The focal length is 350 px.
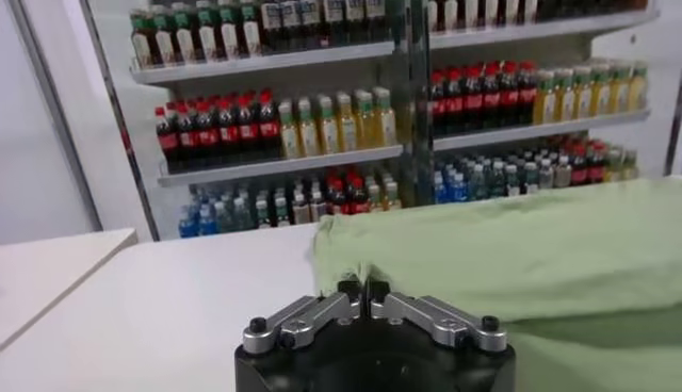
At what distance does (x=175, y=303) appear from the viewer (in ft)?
1.195

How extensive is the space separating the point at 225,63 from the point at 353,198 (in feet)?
2.118

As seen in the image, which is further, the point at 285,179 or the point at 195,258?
the point at 285,179

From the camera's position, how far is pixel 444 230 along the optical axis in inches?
17.16

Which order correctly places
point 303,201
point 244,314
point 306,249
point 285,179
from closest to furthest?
point 244,314 → point 306,249 → point 303,201 → point 285,179

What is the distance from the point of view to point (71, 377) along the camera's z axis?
0.912 feet

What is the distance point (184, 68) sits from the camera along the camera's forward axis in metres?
1.151

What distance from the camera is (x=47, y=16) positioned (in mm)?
1667

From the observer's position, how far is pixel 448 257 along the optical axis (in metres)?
0.372

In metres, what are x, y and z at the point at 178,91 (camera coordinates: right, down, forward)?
(-0.684, -0.465, 1.469)

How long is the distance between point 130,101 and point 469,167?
4.089ft

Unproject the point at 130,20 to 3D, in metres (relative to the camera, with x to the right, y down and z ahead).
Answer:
(-0.710, -0.610, 1.173)

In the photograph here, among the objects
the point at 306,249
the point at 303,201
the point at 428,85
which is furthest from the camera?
the point at 303,201

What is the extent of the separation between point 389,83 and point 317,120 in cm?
29.7

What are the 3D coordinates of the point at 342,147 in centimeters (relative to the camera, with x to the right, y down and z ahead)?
(0.5, -19.9, 129.7)

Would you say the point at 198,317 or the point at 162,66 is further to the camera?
the point at 162,66

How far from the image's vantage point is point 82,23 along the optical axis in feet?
5.613

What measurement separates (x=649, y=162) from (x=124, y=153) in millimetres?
2453

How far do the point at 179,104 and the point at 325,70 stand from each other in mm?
605

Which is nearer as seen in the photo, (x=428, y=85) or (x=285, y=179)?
(x=428, y=85)

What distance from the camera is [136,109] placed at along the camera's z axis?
1193 millimetres

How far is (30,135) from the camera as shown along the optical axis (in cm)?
176.3

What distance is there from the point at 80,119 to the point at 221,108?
1100 millimetres
